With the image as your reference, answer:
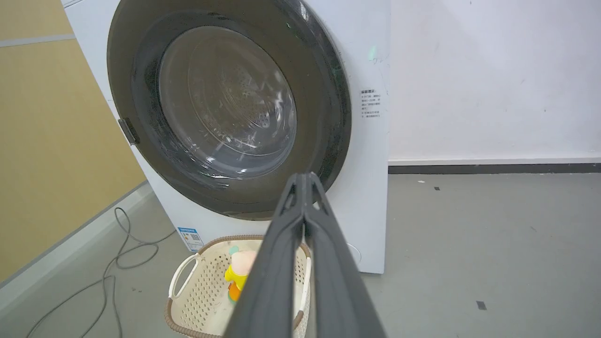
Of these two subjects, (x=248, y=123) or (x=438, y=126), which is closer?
(x=248, y=123)

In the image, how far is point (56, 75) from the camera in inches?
32.33

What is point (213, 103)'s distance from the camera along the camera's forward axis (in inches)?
19.98

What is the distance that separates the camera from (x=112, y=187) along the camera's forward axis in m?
1.05

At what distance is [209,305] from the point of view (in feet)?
1.95

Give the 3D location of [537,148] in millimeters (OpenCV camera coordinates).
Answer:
(882, -76, 808)

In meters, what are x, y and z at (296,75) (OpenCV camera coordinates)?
(-0.006, -0.148, 0.362)

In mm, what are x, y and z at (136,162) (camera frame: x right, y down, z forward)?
(-832, -34, 1148)

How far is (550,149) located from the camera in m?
0.80

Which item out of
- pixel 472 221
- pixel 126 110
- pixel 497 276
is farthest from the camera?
pixel 472 221

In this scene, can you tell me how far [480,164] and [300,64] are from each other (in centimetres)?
88.7

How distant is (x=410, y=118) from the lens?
0.86m

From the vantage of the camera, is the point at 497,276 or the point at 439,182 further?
the point at 439,182

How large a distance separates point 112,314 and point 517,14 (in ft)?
4.91

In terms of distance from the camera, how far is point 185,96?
504mm

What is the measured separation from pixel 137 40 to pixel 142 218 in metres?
0.92

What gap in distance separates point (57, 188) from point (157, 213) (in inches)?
14.95

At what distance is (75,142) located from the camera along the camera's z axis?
901mm

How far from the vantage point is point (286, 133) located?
1.602ft

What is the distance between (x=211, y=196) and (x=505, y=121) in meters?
1.00

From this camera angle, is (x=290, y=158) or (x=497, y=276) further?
(x=497, y=276)

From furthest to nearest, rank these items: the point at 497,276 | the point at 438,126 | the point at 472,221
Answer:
the point at 438,126
the point at 472,221
the point at 497,276

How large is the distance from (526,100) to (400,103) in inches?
16.13
